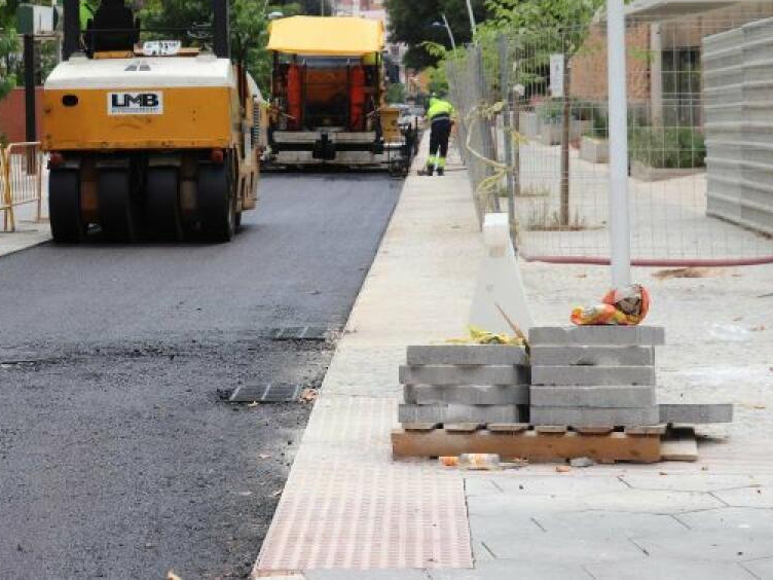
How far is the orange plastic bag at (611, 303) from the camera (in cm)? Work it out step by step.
Opposite edges: (571, 309), (649, 308)
Actual span ≈ 33.5 cm
Apparent span = √((649 - 571)² + (309 - 308)²) = 78 px
Focal length ≈ 1880 px
Depth = focal length × actual span / apparent span = 1880 × 33.5 / 78 = 807.4 cm
